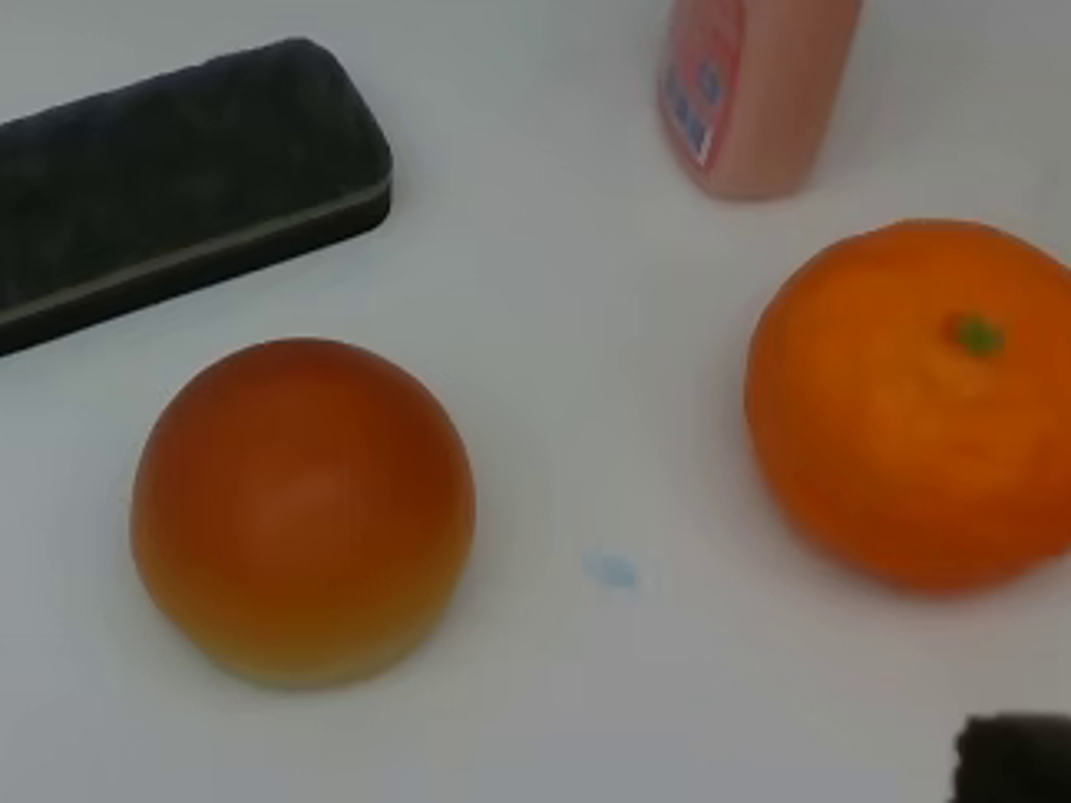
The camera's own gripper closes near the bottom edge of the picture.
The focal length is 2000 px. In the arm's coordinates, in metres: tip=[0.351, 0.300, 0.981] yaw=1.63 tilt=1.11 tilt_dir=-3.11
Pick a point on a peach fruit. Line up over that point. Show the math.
Peach fruit: pixel (299, 503)
Spot straight below the gripper: below the image
Gap right in the image ~ 0.010 m
Gap up in the image ~ 0.137 m
Image right, in the arm's axes = (cos(yaw), sin(yaw)) = (cos(1.63), sin(1.63)) = (-0.059, 0.998)
Image up, in the arm's axes = (-sin(yaw), cos(yaw)) = (-0.998, -0.059)
Move = gap right * image right + gap up * image up = 0.010 * (-0.059, 0.998) + 0.137 * (-0.998, -0.059) = (-0.137, 0.002) m
Target = tip + move = (0.351, 0.300) + (-0.137, 0.002) = (0.214, 0.302) m
Distance to move = sqrt((-0.137)**2 + 0.002**2) = 0.137 m
Lined up before the move (within 0.02 m)? 0.137 >= 0.02, so no
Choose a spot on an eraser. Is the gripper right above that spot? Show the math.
Eraser: pixel (140, 193)
Spot straight below the gripper: below the image
Gap right in the image ~ -0.020 m
Gap up in the image ~ 0.233 m
Image right, in the arm's axes = (cos(yaw), sin(yaw)) = (cos(1.63), sin(1.63)) = (-0.059, 0.998)
Image up, in the arm's axes = (-sin(yaw), cos(yaw)) = (-0.998, -0.059)
Move = gap right * image right + gap up * image up = -0.020 * (-0.059, 0.998) + 0.233 * (-0.998, -0.059) = (-0.231, -0.034) m
Target = tip + move = (0.351, 0.300) + (-0.231, -0.034) = (0.120, 0.266) m
Distance to move = sqrt((-0.231)**2 + (-0.034)**2) = 0.233 m
Lined up (within 0.02 m)? 0.233 >= 0.02, so no
